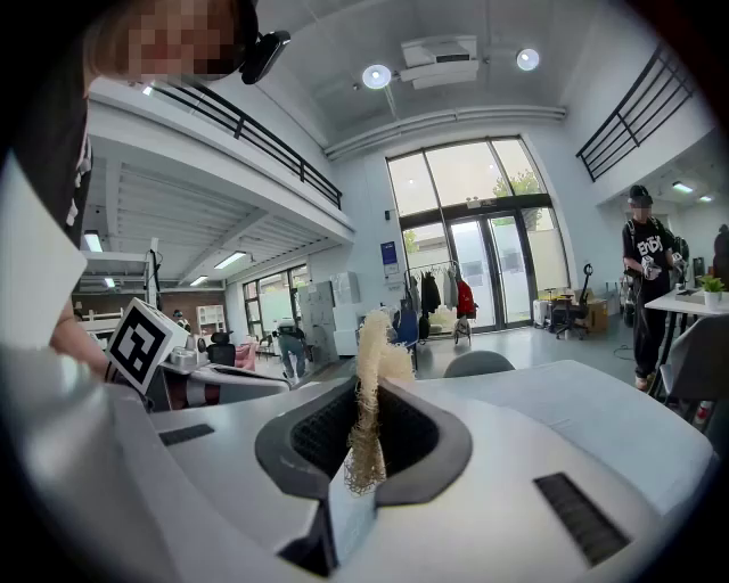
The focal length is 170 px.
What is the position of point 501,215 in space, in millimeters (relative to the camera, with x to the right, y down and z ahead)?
(2882, -1653, 2954)

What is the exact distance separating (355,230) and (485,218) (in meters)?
2.875

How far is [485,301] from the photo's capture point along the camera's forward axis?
10.206ft

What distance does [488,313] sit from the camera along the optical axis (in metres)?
3.086

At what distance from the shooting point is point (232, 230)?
7.695 ft

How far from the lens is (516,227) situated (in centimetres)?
284.1

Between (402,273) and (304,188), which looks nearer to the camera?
(304,188)

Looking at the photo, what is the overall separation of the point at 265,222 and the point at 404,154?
12.268ft

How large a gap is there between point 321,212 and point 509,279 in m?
3.840

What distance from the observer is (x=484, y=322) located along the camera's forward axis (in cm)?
310.4

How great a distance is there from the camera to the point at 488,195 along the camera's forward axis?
9.982 feet

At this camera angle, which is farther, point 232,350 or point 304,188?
point 304,188

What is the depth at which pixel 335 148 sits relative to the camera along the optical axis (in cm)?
334.2

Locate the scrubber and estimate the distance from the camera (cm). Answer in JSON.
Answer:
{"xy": [369, 387], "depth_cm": 8.7}

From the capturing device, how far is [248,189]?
1367 millimetres

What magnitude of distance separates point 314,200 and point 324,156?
2.134 metres

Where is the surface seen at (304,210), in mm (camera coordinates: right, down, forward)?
(-908, -1185, 2242)

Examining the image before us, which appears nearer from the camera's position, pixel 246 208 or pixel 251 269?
pixel 246 208
